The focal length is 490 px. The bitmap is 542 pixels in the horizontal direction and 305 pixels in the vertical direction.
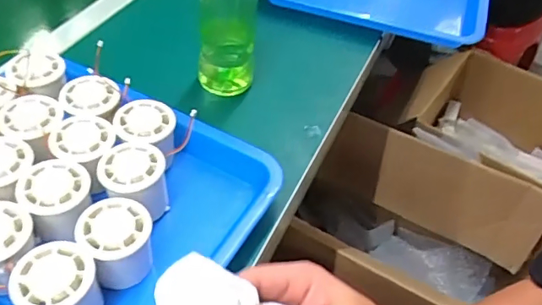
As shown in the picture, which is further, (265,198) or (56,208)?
(265,198)

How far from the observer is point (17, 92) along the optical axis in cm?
47.7

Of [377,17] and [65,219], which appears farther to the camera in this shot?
[377,17]

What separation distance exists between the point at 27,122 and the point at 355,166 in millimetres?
789

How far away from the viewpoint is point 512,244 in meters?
1.01

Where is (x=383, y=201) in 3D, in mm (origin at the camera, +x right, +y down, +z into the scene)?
(253, 110, 1111)

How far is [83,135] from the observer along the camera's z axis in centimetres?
44.5

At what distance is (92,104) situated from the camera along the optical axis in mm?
472

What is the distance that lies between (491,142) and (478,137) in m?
0.04

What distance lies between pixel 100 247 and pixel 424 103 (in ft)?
3.52

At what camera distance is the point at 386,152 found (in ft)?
3.52

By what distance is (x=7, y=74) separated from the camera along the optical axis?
0.49m

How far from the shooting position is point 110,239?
1.237 feet

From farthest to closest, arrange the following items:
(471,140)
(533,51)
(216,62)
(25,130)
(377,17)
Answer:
(533,51), (471,140), (377,17), (216,62), (25,130)

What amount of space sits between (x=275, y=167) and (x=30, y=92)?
0.26 m

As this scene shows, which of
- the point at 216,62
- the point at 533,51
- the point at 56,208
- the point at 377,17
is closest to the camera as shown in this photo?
the point at 56,208

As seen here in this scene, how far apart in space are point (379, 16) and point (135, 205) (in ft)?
2.80

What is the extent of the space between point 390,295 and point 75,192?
2.035ft

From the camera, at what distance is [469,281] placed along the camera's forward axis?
1128 millimetres

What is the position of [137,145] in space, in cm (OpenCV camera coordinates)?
(-12.2, -0.6, 44.4)

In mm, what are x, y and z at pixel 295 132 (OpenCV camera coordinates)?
(27, -23, 568)

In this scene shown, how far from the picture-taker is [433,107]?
131.7cm

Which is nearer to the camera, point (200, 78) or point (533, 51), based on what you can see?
point (200, 78)
